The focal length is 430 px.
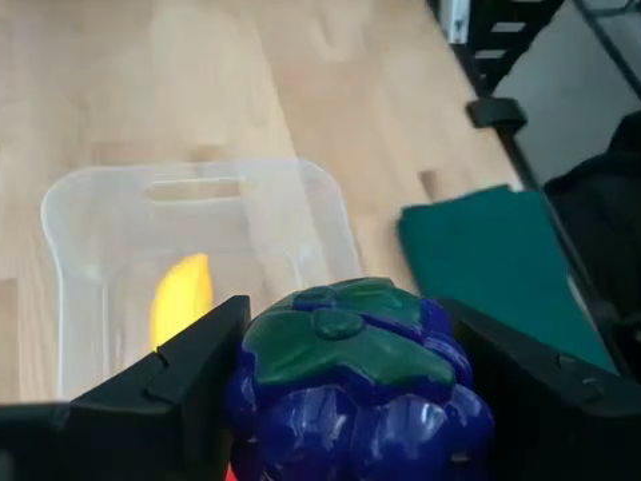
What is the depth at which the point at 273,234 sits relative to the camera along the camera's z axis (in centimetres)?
29.4

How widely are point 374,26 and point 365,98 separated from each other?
9.6 cm

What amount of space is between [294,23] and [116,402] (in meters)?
0.399

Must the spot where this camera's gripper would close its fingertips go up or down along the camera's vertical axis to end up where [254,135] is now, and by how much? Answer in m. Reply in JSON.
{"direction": "up", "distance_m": 0.099}

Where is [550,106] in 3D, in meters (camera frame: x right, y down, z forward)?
(0.927, -0.540, 1.760)

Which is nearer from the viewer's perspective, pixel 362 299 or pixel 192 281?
pixel 362 299

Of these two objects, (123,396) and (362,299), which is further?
(362,299)

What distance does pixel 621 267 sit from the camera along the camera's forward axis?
2.063ft

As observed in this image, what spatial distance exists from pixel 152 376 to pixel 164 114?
0.291 metres

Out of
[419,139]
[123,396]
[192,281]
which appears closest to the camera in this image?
[123,396]

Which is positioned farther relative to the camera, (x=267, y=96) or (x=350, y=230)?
(x=267, y=96)

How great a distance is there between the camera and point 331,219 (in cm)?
30.8

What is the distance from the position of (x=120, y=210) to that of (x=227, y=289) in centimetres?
8.8

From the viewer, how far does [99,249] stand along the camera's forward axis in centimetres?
26.3

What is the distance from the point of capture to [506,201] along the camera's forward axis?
1.068 ft

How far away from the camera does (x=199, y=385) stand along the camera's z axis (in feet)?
0.218

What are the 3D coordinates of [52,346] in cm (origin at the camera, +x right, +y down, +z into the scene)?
(-14.9, 5.9, 23.4)

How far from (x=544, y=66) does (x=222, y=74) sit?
1951mm

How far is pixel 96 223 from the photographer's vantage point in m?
0.270

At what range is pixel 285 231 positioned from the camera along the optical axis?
29.7cm

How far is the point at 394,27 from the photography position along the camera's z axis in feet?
1.376

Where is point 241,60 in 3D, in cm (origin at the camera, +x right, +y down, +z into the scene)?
(-6.6, -14.9, 35.7)

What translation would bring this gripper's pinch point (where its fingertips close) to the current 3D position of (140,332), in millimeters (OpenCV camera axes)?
(-112, 33, 138)

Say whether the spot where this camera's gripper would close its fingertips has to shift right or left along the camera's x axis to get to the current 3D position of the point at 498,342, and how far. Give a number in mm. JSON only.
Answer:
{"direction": "right", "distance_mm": 25}

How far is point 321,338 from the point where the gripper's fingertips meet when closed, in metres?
0.038

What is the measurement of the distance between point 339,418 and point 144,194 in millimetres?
261

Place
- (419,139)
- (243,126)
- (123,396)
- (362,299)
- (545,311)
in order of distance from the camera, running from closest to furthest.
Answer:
(123,396), (362,299), (545,311), (243,126), (419,139)
